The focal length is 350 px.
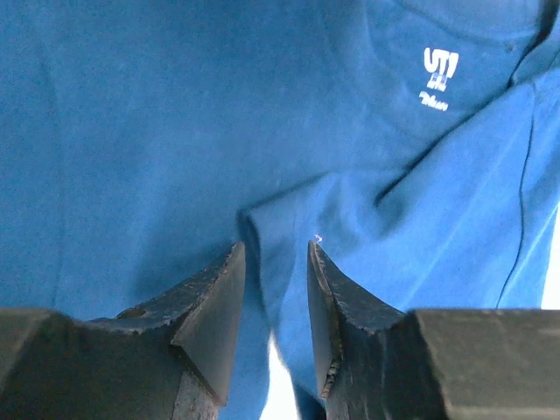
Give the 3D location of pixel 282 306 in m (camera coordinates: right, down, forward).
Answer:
(-0.002, 0.049, 0.173)

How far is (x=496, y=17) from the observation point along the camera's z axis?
0.663 ft

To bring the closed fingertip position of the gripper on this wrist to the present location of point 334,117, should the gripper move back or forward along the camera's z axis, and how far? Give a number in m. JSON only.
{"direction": "forward", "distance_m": 0.021}

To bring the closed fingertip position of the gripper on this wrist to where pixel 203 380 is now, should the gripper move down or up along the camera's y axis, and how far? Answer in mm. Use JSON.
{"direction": "down", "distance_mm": 22}

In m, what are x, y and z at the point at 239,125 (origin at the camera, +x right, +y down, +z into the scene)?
(-0.021, -0.037, 0.153)

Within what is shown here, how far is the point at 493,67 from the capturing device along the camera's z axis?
208 mm

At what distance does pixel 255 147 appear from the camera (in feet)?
0.517

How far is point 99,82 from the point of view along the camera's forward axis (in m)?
0.128

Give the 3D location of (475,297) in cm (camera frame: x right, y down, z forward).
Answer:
(12.0, 5.7, 21.8)

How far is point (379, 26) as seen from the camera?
0.563 ft

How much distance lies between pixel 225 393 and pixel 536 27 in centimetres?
26.6

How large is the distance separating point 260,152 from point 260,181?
13 millimetres

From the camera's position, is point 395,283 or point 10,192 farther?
point 395,283

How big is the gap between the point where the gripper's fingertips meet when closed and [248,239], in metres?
0.018

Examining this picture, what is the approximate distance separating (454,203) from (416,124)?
0.158 ft

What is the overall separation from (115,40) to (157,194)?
60 mm

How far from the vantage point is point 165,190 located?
144 millimetres

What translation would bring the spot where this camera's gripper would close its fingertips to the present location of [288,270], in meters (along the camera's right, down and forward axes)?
(0.006, 0.012, 0.020)

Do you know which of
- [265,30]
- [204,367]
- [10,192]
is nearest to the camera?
[204,367]

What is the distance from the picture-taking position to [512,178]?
0.217 metres

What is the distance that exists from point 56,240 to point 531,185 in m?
0.267

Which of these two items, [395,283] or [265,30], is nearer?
[265,30]

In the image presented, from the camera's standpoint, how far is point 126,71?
0.131 metres

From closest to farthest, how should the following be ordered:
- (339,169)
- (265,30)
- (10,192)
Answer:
(10,192) < (265,30) < (339,169)

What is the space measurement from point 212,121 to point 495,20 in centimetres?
18.1

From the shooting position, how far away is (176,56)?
13.7 cm

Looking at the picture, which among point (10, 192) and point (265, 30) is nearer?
point (10, 192)
